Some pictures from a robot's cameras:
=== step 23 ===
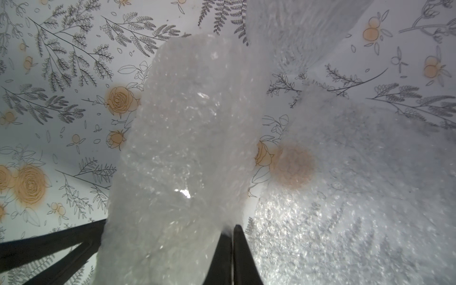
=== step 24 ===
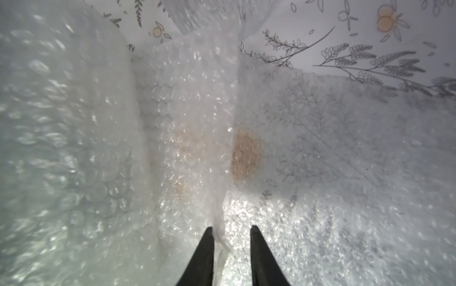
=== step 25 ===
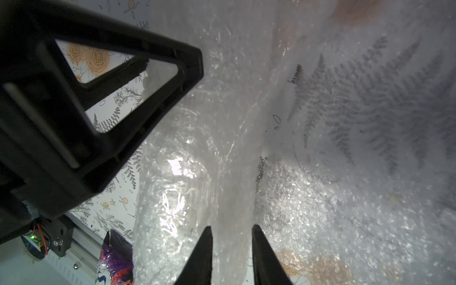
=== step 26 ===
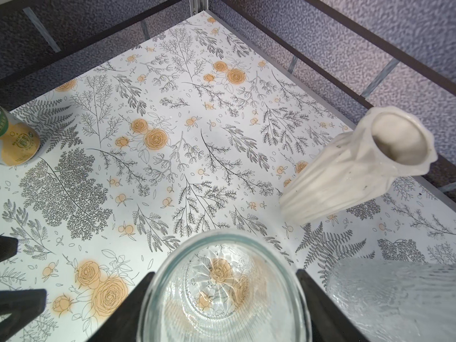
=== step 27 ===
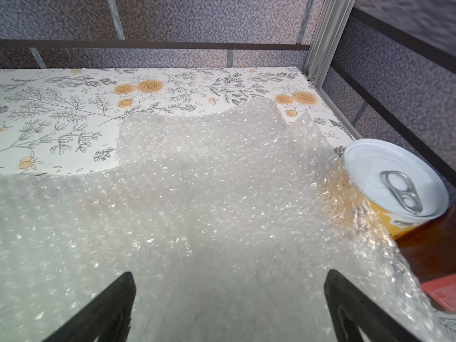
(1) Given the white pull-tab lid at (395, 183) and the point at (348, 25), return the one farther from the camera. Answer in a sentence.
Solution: That's the point at (348, 25).
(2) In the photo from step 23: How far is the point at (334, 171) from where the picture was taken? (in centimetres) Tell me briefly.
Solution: 14.6 cm from the camera.
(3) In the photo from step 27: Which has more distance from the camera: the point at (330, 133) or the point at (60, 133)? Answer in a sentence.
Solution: The point at (330, 133) is the farther one.
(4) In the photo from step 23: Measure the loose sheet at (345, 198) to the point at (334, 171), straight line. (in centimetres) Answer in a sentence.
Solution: I'd say 2.4 cm.
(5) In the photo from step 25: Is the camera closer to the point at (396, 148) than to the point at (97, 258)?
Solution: yes
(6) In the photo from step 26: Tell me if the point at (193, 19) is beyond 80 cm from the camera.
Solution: no
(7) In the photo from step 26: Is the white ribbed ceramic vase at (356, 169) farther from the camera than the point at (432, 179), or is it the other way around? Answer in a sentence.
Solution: The point at (432, 179) lies farther out.
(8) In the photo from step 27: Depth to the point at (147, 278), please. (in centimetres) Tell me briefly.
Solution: Approximately 13.4 cm.
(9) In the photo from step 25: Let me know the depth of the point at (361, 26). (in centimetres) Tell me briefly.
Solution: 13.0 cm.
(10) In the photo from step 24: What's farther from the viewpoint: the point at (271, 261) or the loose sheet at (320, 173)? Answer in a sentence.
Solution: That would be the loose sheet at (320, 173).
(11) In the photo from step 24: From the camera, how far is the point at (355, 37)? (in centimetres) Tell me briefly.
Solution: Roughly 11.7 cm.
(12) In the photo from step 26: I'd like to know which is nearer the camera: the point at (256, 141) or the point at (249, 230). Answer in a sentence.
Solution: The nearer one is the point at (249, 230).
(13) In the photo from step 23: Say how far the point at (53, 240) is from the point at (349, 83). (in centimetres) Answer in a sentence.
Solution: That's roughly 24.3 cm.
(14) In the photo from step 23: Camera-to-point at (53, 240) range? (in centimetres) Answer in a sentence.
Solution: I'd say 9.4 cm.
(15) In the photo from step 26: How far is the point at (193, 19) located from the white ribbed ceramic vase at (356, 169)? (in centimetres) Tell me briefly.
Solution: approx 48.3 cm
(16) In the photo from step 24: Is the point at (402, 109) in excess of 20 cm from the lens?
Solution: no
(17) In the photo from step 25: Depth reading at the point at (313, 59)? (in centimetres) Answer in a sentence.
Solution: Its depth is about 14.3 cm.
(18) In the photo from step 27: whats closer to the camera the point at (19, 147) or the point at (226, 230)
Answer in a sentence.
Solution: Pretty sure it's the point at (226, 230).
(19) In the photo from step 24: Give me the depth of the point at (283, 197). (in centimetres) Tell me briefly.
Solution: Roughly 12.9 cm.
